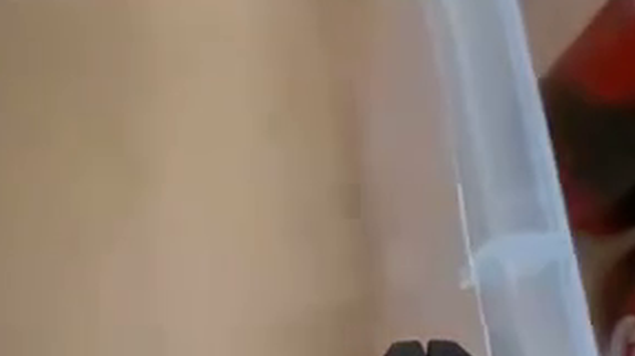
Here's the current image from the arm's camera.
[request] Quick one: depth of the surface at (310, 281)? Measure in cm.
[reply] Looks like 23.8 centimetres.
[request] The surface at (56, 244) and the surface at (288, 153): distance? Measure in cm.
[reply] Straight line: 8.2 centimetres.
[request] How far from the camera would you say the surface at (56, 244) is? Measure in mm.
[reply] The camera is 232 millimetres from the surface at (56, 244).
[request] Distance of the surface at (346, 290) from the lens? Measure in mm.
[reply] About 238 millimetres from the camera.
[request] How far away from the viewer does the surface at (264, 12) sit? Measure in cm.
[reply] Estimated at 27.9 centimetres.
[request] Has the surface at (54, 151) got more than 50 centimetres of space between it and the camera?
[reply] nope
